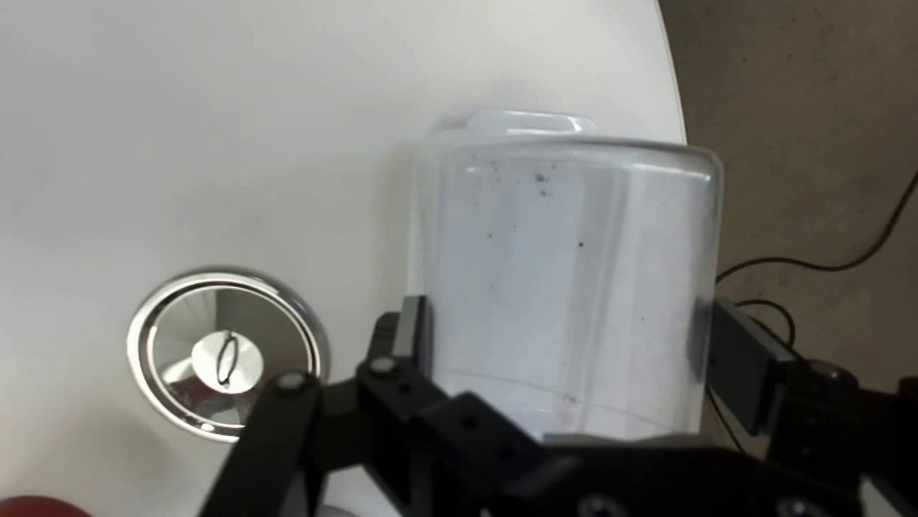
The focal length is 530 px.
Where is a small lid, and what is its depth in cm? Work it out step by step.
Location: (224, 331)
Edges: (148, 399), (294, 295)
Apparent size = sqrt((294 - 148)**2 + (399 - 295)**2) = 179 px
Actual size ~ 9.8 cm
Depth = focal length * actual size / apparent size = 530 * 9.8 / 179 = 29.0 cm
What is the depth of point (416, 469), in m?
0.105
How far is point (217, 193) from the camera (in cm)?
24.9
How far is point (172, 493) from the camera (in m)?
0.302
